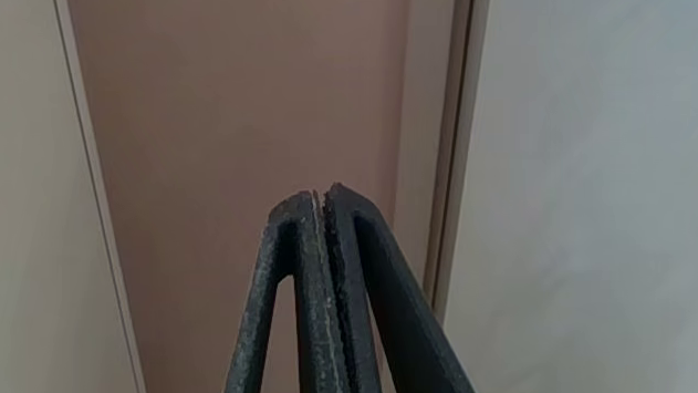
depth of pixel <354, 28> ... 28 inches
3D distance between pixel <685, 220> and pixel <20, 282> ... 27 inches
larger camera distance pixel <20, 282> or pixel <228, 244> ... Pixel <228, 244>
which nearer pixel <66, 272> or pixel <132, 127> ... Pixel <66, 272>
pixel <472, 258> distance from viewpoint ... 32 inches
